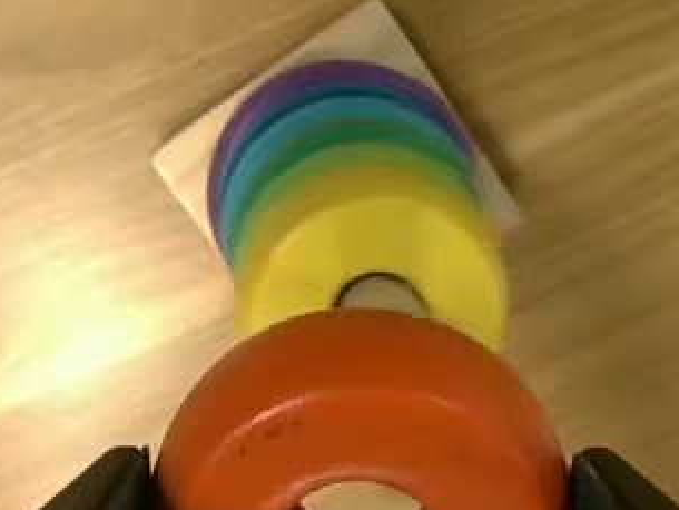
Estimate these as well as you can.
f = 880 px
How far from the camera would you say pixel (664, 259) is?
300 mm
How far does pixel (588, 328) lie from the point of view of this shot?
305 mm
How far away does pixel (490, 390) sit from the point where this was shot?
90 mm
How far is pixel (550, 61) from me, looking through this camera?
280 mm
How far is pixel (513, 223) away from pixel (550, 61)?
54 mm
